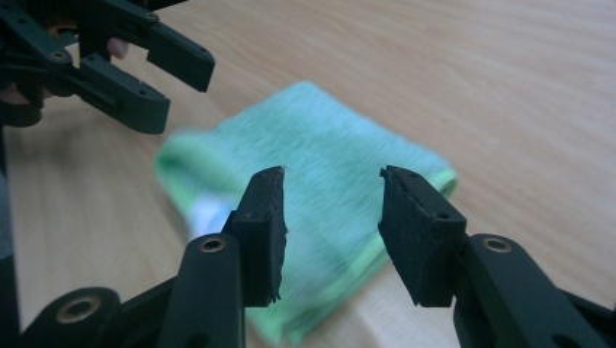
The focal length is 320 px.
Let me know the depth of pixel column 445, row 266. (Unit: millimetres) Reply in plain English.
The depth of pixel column 445, row 266 is 72 mm.
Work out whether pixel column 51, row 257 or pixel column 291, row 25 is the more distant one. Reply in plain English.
Of the two, pixel column 51, row 257 and pixel column 291, row 25, the farther is pixel column 291, row 25.
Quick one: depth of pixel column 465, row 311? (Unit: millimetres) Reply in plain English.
Along the camera's viewing axis, pixel column 465, row 311 is 68 mm out.
